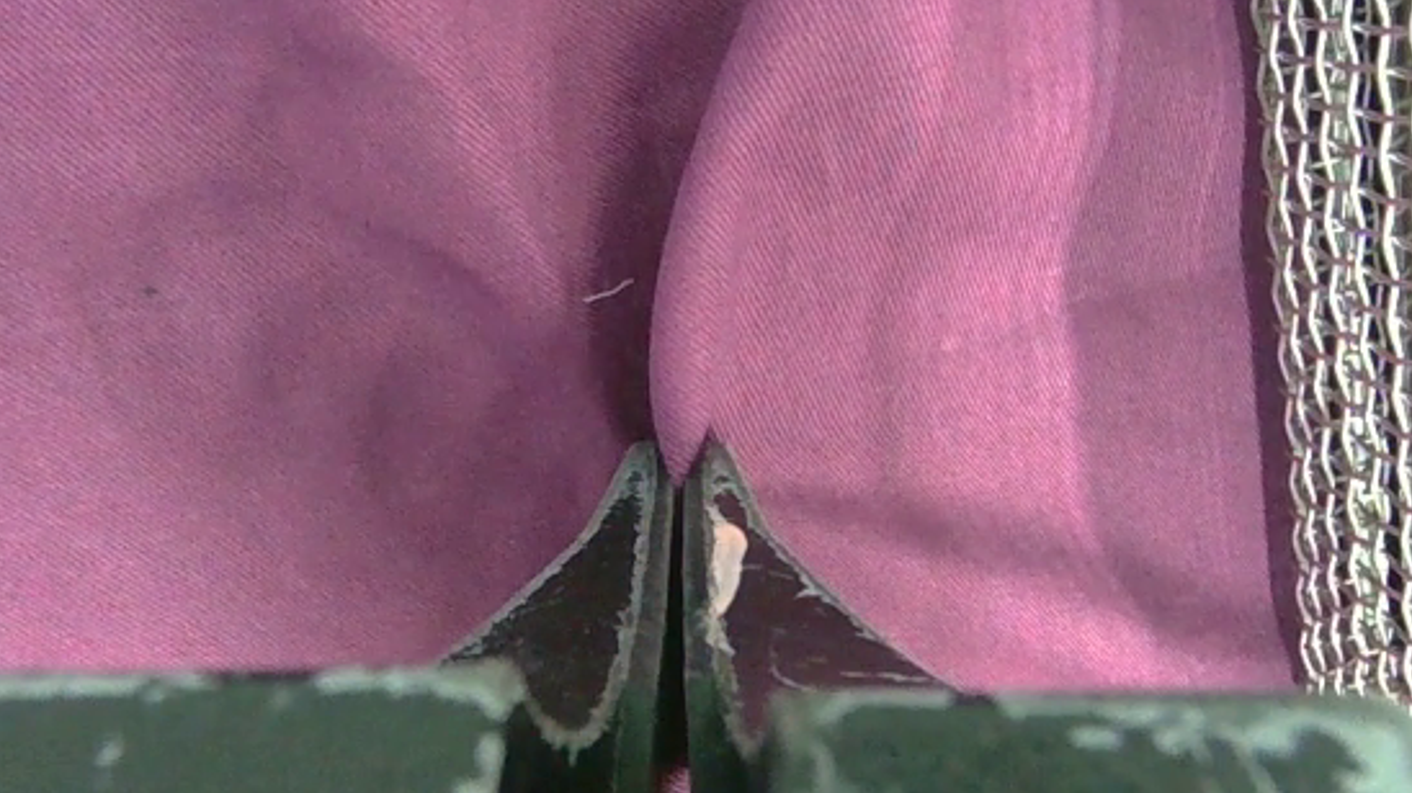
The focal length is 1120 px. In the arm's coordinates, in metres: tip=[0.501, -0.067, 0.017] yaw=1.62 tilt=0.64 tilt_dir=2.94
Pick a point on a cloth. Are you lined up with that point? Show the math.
Cloth: at (300, 117)
Where the gripper would land, going straight down: (673, 455)
Gap right in the image ≈ -0.045 m
Gap up in the image ≈ 0.046 m
Image right, in the arm's axes = (cos(yaw), sin(yaw)) = (cos(1.62), sin(1.62)) = (-0.049, 0.999)
Image up, in the arm's axes = (-sin(yaw), cos(yaw)) = (-0.999, -0.049)
Move = gap right × image right + gap up × image up = -0.045 × (-0.049, 0.999) + 0.046 × (-0.999, -0.049) = (-0.044, -0.047) m
New position = tip + move = (0.501, -0.067) + (-0.044, -0.047) = (0.457, -0.114) m
Distance to move = √((-0.044)² + (-0.047)²) = 0.064 m
Lined up (within 0.02 m)? 0.064 ≥ 0.02, so no
